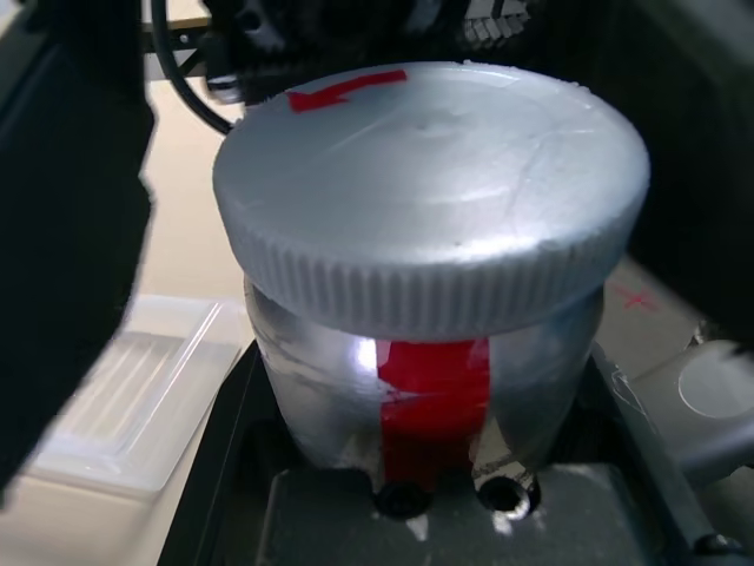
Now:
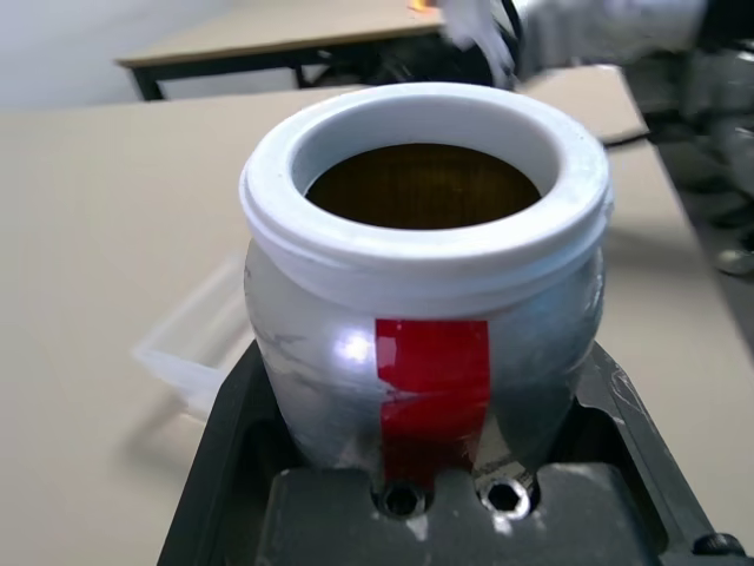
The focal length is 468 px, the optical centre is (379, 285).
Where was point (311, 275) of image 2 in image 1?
moved
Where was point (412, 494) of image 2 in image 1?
on the gripper
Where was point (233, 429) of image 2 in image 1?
on the gripper
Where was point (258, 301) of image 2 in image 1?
on the gripper
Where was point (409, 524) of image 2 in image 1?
on the gripper
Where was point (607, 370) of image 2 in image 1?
on the gripper
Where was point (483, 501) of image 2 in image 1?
on the gripper
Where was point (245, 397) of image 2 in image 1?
on the gripper
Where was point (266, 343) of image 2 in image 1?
on the gripper
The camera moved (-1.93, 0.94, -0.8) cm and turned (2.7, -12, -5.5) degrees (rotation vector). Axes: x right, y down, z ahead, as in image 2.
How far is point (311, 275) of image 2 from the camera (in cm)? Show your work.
Same point in image 1: it moved, so can't triangulate
Depth ≈ 5.7 cm
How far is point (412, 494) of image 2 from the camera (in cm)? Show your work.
Same point in image 1: it moves with the camera, so can't triangulate
Depth ≈ 6.1 cm
